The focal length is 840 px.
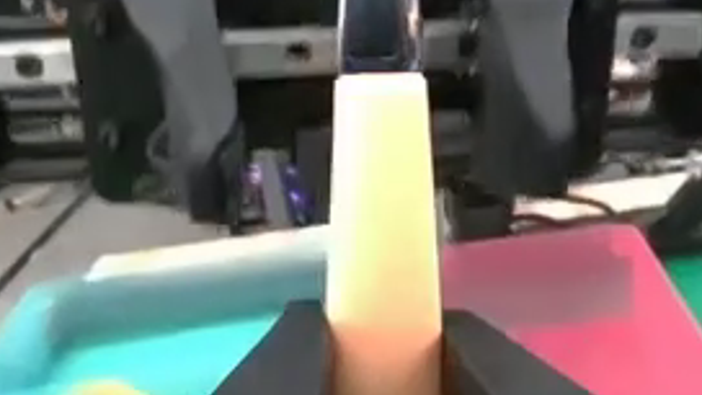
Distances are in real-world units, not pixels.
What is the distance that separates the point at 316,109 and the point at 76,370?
1.700 feet

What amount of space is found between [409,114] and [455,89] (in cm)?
10.1

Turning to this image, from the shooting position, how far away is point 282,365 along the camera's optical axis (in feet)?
0.283

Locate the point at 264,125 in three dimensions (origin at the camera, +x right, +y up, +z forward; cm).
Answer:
(-2.2, 1.8, 21.1)

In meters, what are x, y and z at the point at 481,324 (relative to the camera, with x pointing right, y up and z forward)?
(0.016, -0.015, 0.102)

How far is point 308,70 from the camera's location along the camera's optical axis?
0.644 feet

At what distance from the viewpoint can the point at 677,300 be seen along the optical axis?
46.7cm

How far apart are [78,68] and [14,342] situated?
484 mm

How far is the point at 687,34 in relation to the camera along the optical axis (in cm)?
20.2

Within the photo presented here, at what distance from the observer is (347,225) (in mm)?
101

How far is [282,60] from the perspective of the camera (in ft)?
0.638

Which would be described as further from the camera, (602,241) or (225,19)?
(602,241)

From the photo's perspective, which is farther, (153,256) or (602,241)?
(153,256)

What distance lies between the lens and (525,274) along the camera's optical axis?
591 mm

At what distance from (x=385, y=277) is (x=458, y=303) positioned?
0.514 metres

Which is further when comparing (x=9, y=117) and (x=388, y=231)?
(x=9, y=117)

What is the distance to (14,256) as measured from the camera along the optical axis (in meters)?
3.410

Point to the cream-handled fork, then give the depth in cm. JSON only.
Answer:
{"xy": [375, 220], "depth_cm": 10.0}
